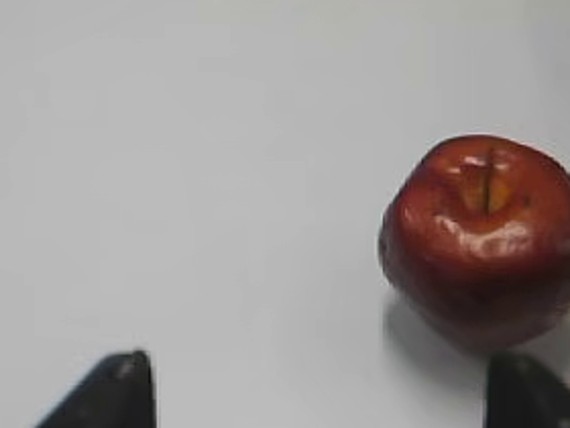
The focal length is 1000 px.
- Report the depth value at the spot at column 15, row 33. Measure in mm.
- Around 480 mm.
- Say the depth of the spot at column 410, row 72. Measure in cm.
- Around 46 cm.
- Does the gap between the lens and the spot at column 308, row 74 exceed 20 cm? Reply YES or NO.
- YES.
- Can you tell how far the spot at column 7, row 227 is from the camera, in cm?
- Around 41 cm.
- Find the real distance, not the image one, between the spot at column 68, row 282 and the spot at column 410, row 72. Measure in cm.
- Around 18 cm.
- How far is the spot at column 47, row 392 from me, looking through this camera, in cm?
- Around 37 cm.
